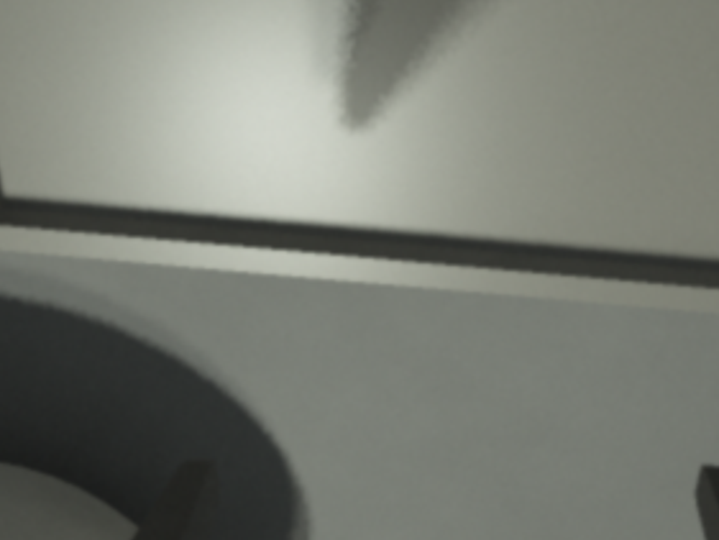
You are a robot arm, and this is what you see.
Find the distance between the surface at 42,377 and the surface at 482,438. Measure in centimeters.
~12.5 centimeters
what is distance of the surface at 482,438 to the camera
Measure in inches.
~9.4 inches
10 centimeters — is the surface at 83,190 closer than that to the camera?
no
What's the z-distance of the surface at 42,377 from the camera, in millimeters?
~239 millimeters
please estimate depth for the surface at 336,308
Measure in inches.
~8.4 inches
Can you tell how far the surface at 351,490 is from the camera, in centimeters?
~25.6 centimeters
